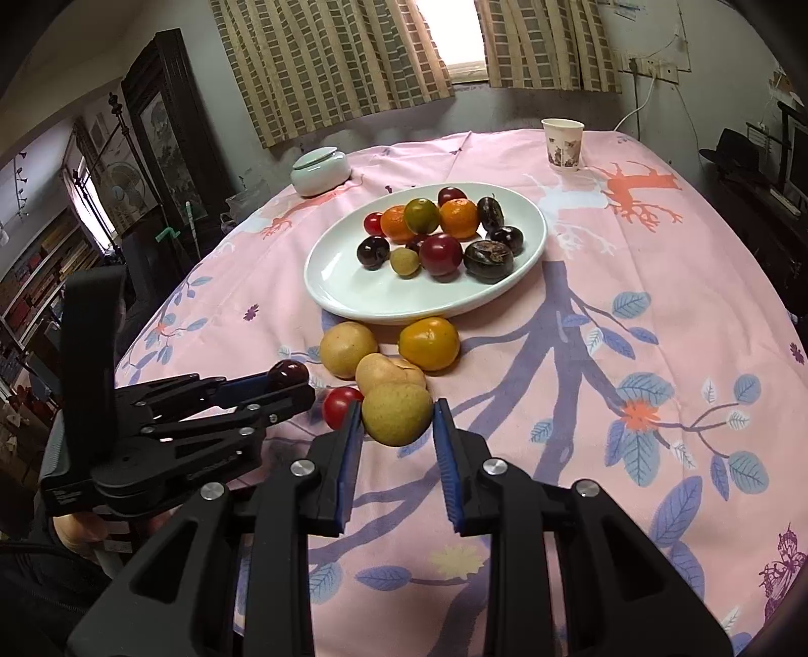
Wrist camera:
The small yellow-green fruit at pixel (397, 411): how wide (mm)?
26mm
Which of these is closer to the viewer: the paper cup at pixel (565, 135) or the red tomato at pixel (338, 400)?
The red tomato
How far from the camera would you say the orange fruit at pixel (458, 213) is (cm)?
30.5cm
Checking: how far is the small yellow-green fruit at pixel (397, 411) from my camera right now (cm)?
10.7cm
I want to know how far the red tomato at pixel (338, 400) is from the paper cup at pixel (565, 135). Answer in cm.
48.5cm
